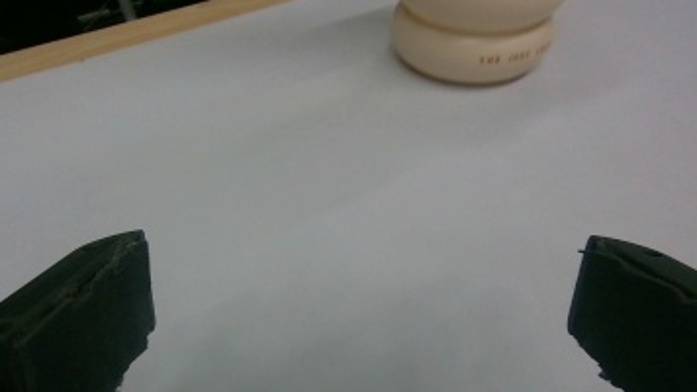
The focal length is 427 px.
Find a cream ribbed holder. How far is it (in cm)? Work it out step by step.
Position in the image: (476, 38)
Edges: (392, 41), (551, 41)
Span in pixels = 551 - 392 = 159 px
Real span: about 9.6 cm
Depth = focal length * real span / span in pixels = 427 * 9.6 / 159 = 25.8 cm
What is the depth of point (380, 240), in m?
0.191
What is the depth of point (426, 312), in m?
0.167
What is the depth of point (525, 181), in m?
0.212
